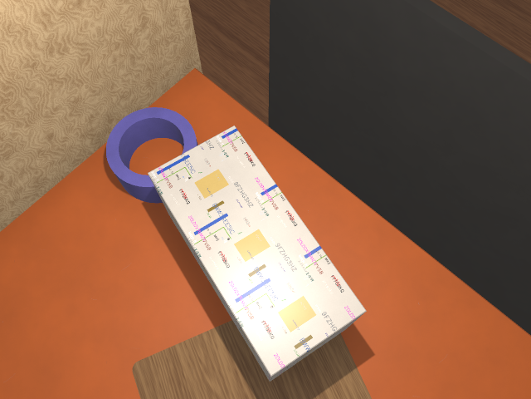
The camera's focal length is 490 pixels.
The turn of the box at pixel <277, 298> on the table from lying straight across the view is 57°.
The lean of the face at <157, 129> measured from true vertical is 0°.
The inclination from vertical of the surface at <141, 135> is 0°.
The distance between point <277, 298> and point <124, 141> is 28.4 cm.
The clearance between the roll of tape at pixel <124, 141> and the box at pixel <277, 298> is 1.6 cm.
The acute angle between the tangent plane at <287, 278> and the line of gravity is 90°.
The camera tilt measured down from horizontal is 68°.
